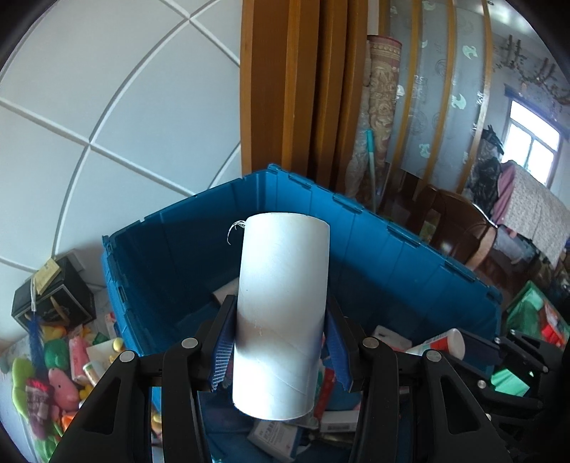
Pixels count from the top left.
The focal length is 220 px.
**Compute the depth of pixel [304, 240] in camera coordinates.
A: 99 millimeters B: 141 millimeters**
A

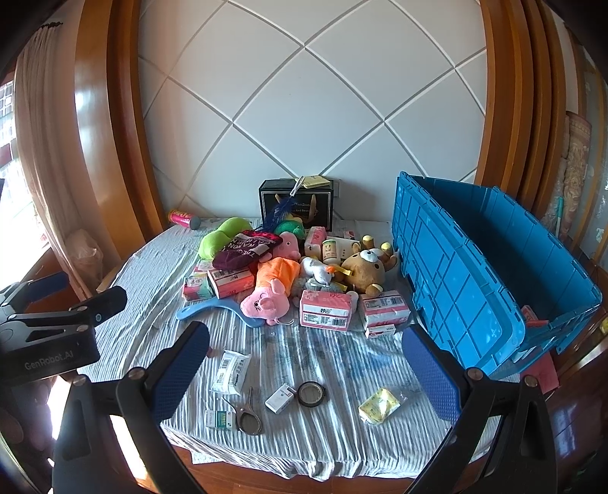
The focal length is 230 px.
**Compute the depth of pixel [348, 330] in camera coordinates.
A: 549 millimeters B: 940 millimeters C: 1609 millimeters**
A

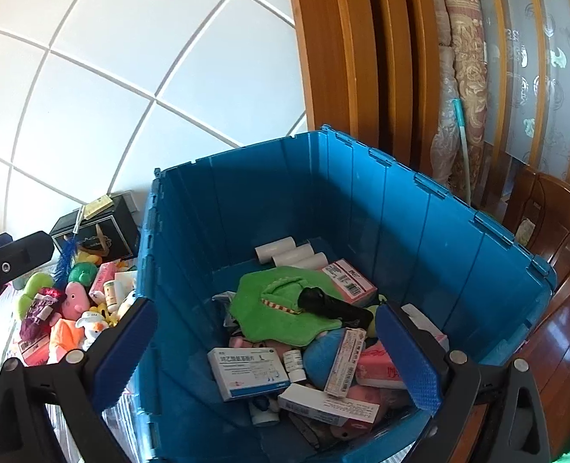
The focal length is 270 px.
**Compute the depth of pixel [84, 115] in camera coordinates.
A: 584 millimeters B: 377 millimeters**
A

